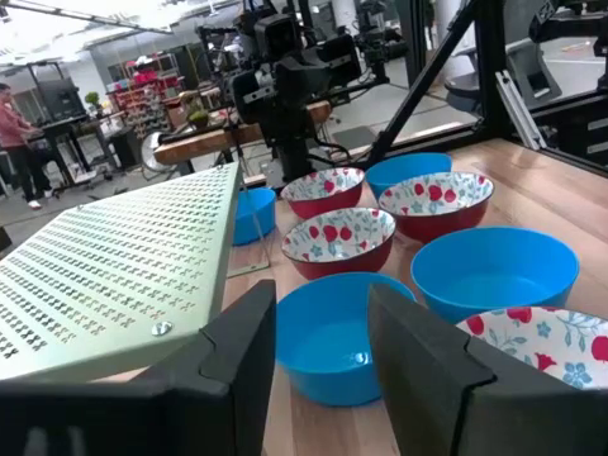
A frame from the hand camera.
Q1. Tell me the along-axis distance from the gripper's tips to the blue bowl at 327,332. (in millimeters)
A1. 221 mm.

Q2. camera view, up or down, to get the fingers pointed at the blue bowl at 327,332
A2. Down.

